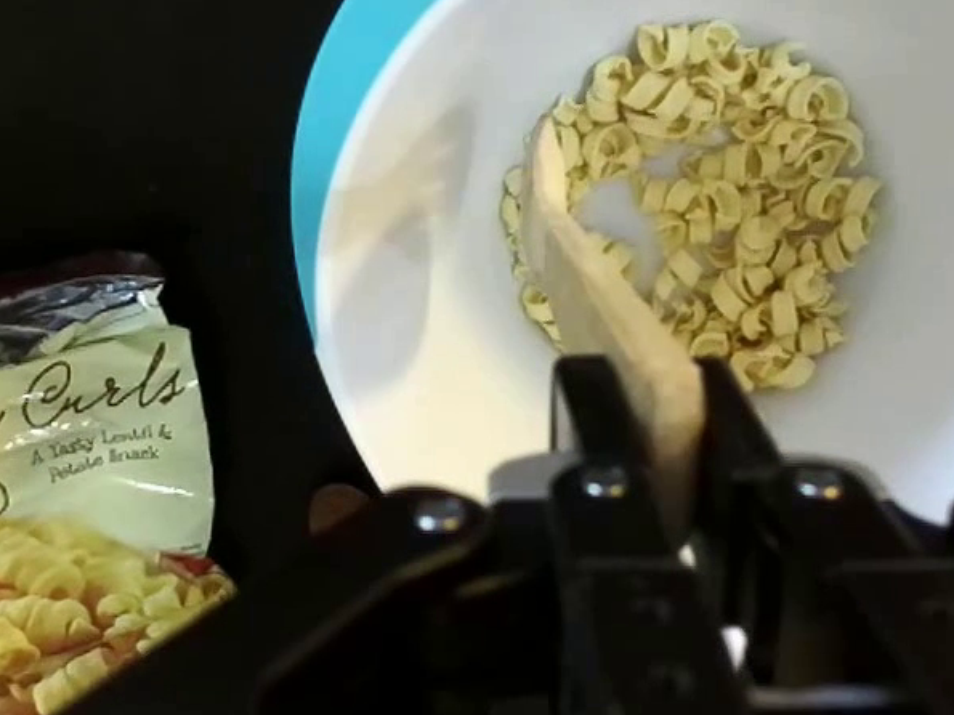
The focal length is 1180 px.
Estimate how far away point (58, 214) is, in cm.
55.8
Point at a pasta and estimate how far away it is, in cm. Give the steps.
Location: (764, 209)
Endpoints: (632, 49), (842, 316)
Size in the image = √((842 - 632)² + (316 - 49)²) = 340 px
Real size ≈ 15.1 cm
Depth = focal length · real size / size in the image = 1180 · 15.1 / 340 = 52.4 cm
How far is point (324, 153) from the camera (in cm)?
38.4
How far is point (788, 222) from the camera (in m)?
0.52
